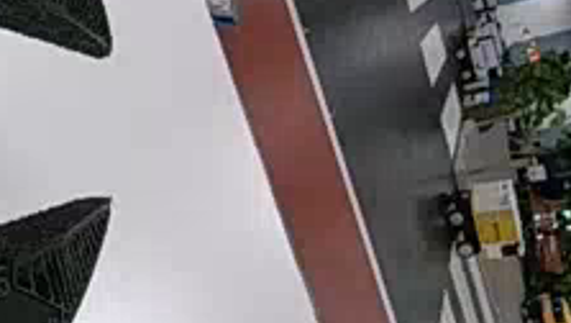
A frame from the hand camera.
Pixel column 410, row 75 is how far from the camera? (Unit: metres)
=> roughly 5.65 m
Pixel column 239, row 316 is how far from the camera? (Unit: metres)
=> roughly 0.57 m
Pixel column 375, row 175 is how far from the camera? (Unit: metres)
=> roughly 3.83 m
